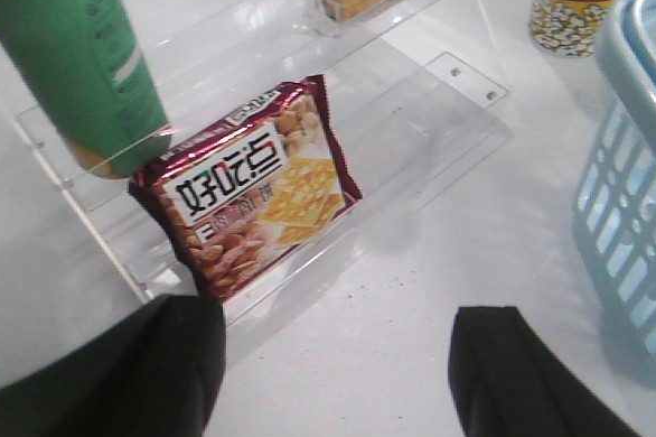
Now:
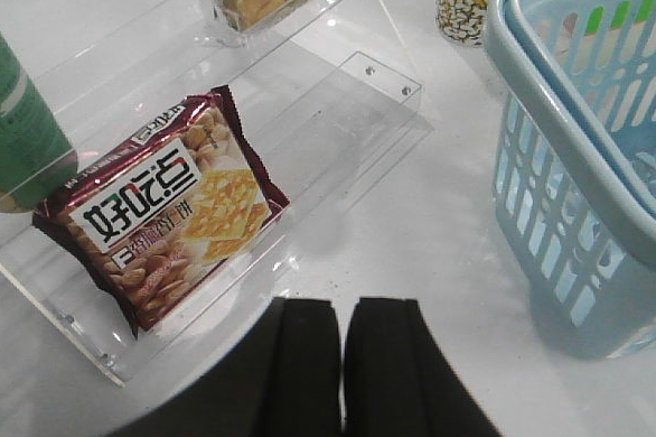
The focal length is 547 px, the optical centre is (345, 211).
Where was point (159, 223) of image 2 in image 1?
[242, 203]
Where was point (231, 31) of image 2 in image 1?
[328, 22]
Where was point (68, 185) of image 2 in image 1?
[164, 157]
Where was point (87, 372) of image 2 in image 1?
hidden
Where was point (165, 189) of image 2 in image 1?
[251, 171]
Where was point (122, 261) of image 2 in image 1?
[204, 236]
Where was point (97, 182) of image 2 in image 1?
[192, 157]
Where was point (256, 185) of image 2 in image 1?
[335, 175]
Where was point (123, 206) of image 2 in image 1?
[212, 183]
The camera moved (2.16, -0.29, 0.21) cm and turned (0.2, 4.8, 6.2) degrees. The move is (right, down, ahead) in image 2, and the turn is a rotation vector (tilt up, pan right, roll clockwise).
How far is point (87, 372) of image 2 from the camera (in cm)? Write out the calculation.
In image 1: hidden, so can't triangulate
Estimated depth ≈ 39.4 cm
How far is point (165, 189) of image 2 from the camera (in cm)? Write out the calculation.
In image 1: (251, 171)
Lens distortion: small
Without the rotation = (251, 171) rotated by (-0.2, -4.8, -6.2) degrees = (199, 185)
Disparity in x = 199 - 165 = 34 px
Pixels from centre = 199 - 345 = -146 px
Depth = (focal length × move right - pixels from centre × move ahead) / disparity = (547 × 2.16 - (-146) × 0.21) / 34 = (1181.52 - (-30.66)) / 34 = 1212.18 / 34 = 35.7 cm
